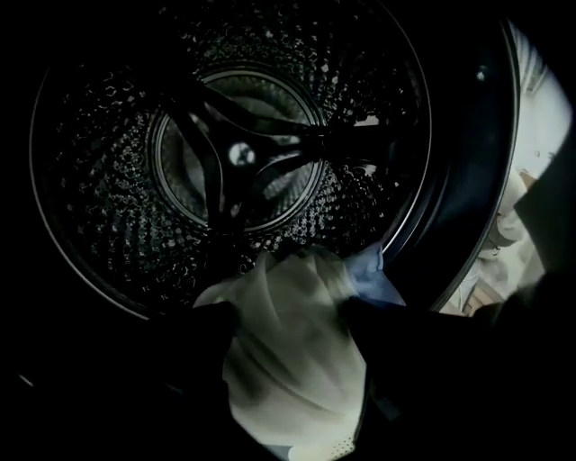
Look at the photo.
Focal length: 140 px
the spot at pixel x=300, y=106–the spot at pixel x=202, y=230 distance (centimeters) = 45.1
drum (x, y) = x=234, y=153
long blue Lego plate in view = No
